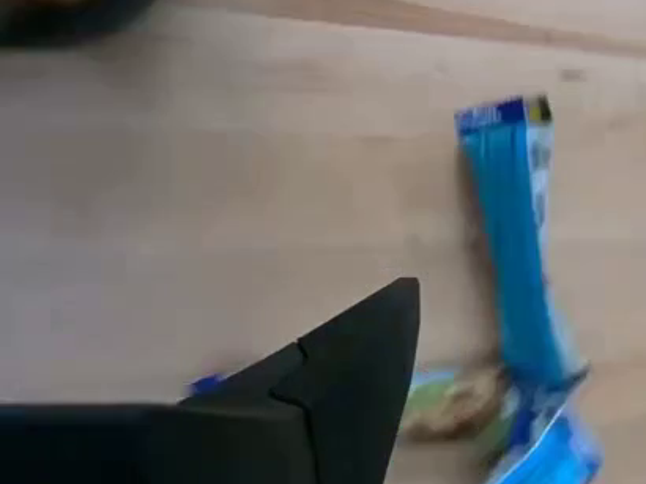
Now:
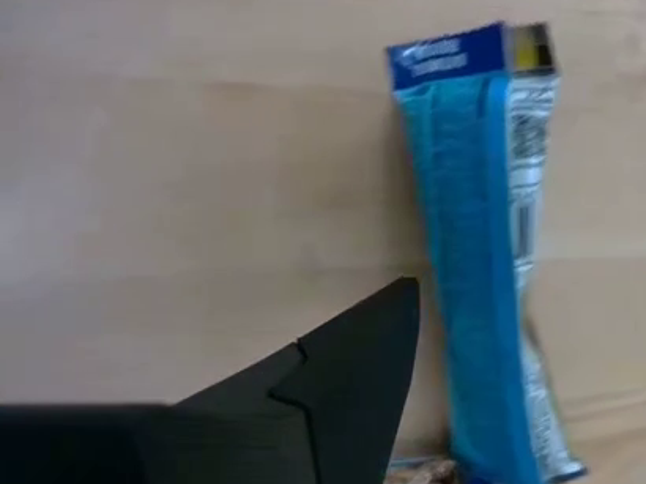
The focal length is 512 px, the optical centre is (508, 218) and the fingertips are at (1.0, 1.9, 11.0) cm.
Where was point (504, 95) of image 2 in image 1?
[525, 136]
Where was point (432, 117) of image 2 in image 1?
[485, 151]
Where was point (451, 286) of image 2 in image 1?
[499, 248]
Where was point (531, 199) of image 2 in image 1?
[544, 193]
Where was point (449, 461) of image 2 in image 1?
[500, 366]
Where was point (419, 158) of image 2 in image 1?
[477, 175]
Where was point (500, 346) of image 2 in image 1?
[532, 286]
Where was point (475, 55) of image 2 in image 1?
[505, 113]
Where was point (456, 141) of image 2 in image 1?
[498, 164]
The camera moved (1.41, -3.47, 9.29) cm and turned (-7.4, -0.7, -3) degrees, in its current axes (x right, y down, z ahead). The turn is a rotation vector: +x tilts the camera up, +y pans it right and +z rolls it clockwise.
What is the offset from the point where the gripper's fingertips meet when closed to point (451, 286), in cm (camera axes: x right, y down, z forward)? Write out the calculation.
Same point in image 1: (499, 248)
Lens distortion: small
Without the rotation = (499, 248) rotated by (7.4, 0.7, 3) degrees = (505, 181)
Shift in y = 181 − 286 = -105 px
Pixels from centre = 181 − 218 = -37 px
Depth = (focal length × move down − pixels from centre × move ahead) / shift = (512 × (-3.47) − (-37) × 9.29) / (-105) = (-1776.64 − (-343.73)) / (-105) = -1432.91 / (-105) = 13.6 cm
Right of the camera = (x − centre x) × depth / focal length = (451 − 508) × 13.6 / 512 = -1.5 cm
Down from the camera = (y − centre y) × depth / focal length = (286 − 218) × 13.6 / 512 = 1.8 cm
From the fingertips = (right, down, depth) − fingertips = (-1.5, 1.8, 13.6) − (1.0, 1.9, 11.0) = (-2.5, -0.1, 2.6) cm
If I closed now, would that point be between the fingertips? no
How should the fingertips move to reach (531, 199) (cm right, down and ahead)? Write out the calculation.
Same point in image 1: (544, 193)
Lens distortion: small
Without the rotation = (544, 193) rotated by (7.4, 0.7, 3) degrees = (554, 128)
Shift in y = 128 − 199 = -71 px
Pixels from centre = 128 − 218 = -90 px
Depth = (focal length × move down − pixels from centre × move ahead) / shift = (512 × (-3.47) − (-90) × 9.29) / (-71) = (-1776.64 − (-836.1)) / (-71) = -940.54 / (-71) = 13.2 cm
Right of the camera = (x − centre x) × depth / focal length = (531 − 508) × 13.2 / 512 = 0.6 cm
Down from the camera = (y − centre y) × depth / focal length = (199 − 218) × 13.2 / 512 = -0.5 cm
From the fingertips = (right, down, depth) − fingertips = (0.6, -0.5, 13.2) − (1.0, 1.9, 11.0) = (-0.4, -2.4, 2.2) cm
If I closed now, would that point be between the fingertips? no
